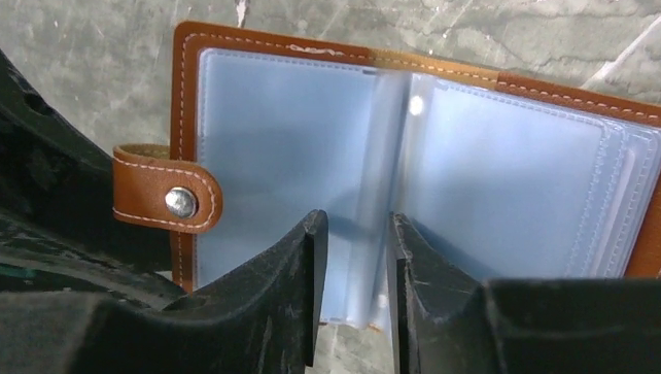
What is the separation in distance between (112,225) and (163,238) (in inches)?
0.66

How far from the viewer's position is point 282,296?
0.09 m

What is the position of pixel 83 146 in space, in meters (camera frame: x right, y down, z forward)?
(-0.083, -0.014, 0.158)

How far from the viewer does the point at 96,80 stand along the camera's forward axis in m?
0.26

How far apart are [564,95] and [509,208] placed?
0.04 metres

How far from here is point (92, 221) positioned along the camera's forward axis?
6.20 inches

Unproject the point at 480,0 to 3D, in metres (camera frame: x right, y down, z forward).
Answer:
(0.044, -0.054, 0.124)

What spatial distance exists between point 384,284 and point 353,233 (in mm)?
24

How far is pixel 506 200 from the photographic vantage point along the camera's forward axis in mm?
124

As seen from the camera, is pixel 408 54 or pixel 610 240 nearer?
pixel 610 240

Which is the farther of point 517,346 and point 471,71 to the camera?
point 471,71

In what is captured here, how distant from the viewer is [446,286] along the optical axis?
8.1 centimetres

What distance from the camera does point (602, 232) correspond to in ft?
0.37

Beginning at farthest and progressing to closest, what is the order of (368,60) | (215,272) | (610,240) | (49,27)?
(49,27) > (215,272) > (368,60) > (610,240)

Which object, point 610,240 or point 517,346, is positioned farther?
point 610,240

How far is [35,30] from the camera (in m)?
0.29

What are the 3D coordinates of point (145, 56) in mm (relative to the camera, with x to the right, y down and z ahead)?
(-91, -65, 228)

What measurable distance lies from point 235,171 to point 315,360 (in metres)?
0.10

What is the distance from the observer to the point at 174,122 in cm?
14.0

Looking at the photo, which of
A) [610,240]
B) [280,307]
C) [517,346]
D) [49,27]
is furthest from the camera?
[49,27]

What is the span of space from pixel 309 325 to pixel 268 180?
0.05 metres

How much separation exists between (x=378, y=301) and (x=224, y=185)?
0.07 metres

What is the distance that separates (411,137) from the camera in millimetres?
138
